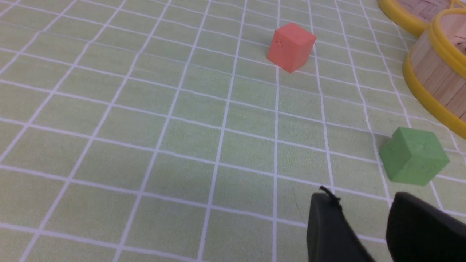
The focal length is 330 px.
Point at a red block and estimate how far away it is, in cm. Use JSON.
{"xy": [291, 47], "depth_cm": 35.6}
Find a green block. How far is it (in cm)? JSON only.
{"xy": [413, 157], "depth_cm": 27.8}
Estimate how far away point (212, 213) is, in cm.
23.7
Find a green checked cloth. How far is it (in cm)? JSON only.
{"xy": [145, 145], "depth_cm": 26.4}
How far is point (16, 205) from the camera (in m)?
0.209
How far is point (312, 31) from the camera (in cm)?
45.5
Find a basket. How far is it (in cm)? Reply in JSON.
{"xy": [437, 83], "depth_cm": 37.3}
